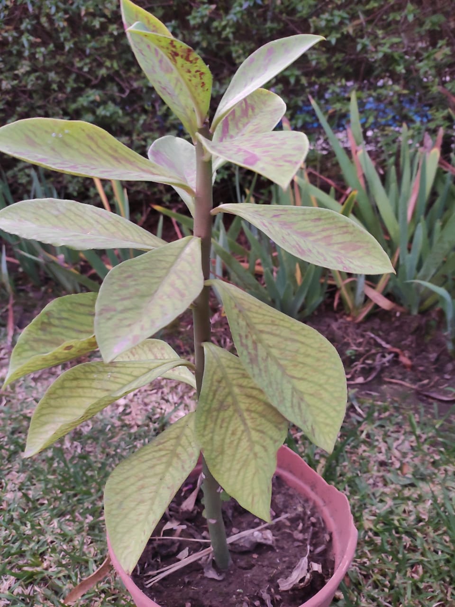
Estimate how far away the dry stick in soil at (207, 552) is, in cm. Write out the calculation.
Edge pixels: (145, 581), (290, 514)
True size ~ 25.1 cm
Apparent size = sqrt((290 - 145)**2 + (581 - 514)**2) = 160 px
Focal length ~ 450 px
Depth = focal length * true size / apparent size = 450 * 25.1 / 160 = 70.6 cm
